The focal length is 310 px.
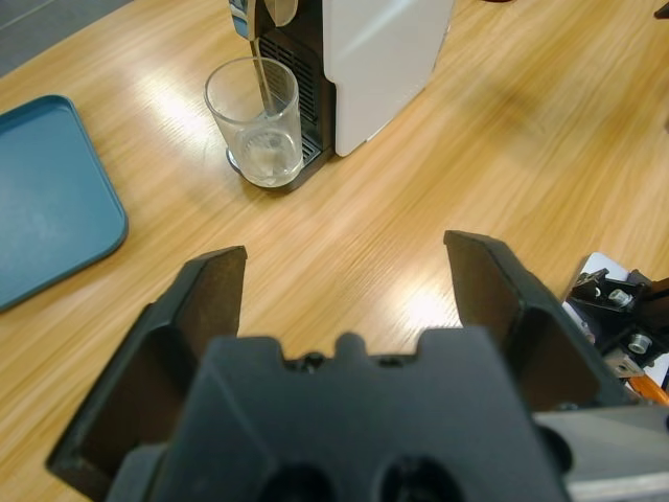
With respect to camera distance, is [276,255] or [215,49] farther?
[215,49]

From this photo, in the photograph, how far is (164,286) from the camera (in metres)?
0.292

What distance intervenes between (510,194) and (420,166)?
105 mm

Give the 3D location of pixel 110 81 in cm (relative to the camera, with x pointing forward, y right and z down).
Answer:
(37.9, -28.8, -23.6)

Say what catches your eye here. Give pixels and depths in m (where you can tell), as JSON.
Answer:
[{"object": "teal tray", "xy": [47, 199], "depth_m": 0.316}, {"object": "white coffee machine", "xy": [382, 47], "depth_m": 0.269}, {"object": "clear glass tumbler", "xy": [267, 120]}]

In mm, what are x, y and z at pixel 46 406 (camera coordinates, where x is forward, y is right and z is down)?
(250, -245, 112)

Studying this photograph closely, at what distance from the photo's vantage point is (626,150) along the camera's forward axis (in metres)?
0.382

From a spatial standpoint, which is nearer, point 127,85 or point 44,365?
point 44,365

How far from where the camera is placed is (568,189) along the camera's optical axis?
1.163ft

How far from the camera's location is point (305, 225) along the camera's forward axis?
0.323 m

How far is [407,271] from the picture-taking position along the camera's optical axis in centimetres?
31.0

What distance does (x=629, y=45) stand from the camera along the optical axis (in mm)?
464

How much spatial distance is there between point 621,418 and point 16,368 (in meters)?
0.393

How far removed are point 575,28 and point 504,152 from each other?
0.306 m

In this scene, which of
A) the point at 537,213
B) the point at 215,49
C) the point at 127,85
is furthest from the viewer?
the point at 215,49

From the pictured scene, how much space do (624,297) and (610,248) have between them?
0.296 ft

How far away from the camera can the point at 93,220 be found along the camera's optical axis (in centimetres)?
30.9

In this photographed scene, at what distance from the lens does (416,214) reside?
333 mm
